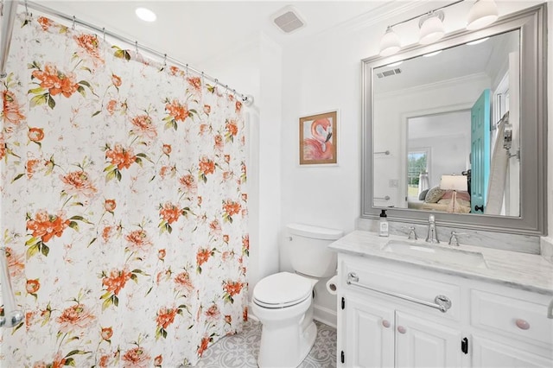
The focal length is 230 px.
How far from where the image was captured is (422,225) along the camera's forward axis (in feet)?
4.85

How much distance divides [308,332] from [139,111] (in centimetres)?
186

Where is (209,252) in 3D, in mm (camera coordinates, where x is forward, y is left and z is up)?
(1639, 478, -490)

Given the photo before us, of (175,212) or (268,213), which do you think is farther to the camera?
(268,213)

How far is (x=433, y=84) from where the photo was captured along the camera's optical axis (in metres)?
1.47

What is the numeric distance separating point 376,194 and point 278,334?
1.14m

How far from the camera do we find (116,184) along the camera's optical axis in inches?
45.5

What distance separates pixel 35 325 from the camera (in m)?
0.96

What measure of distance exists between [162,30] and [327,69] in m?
1.40

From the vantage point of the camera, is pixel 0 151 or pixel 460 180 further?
pixel 460 180

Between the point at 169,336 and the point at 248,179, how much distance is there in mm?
1224

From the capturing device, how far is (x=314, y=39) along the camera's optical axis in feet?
6.34

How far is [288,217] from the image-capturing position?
2.11 meters

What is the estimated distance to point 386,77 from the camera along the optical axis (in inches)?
63.8

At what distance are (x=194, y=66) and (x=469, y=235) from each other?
8.99ft

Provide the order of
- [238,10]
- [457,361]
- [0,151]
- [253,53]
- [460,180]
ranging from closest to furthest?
1. [0,151]
2. [457,361]
3. [460,180]
4. [238,10]
5. [253,53]

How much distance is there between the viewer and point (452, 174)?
1.41 meters

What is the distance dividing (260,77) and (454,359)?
7.01 feet

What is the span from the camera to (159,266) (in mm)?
1330

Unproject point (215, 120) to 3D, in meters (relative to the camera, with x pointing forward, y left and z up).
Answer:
(1.66, 0.44, 0.46)

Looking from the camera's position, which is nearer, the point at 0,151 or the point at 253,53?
the point at 0,151

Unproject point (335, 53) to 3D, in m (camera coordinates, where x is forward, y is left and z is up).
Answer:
(1.84, -0.47, 1.05)

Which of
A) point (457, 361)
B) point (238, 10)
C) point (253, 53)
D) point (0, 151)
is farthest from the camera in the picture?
point (253, 53)
